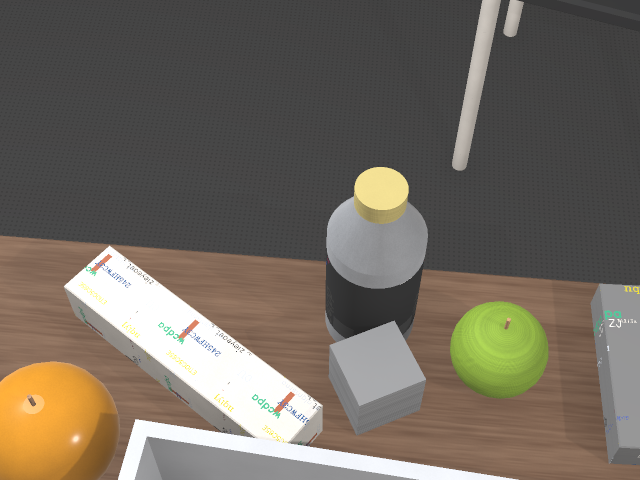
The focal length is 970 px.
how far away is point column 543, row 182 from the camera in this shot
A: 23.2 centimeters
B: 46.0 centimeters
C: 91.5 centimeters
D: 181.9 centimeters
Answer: D
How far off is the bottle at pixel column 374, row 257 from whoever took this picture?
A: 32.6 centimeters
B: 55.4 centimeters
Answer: B
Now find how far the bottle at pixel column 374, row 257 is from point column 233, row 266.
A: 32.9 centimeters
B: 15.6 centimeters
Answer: B
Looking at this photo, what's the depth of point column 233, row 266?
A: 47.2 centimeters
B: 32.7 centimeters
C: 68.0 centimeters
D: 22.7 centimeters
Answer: C
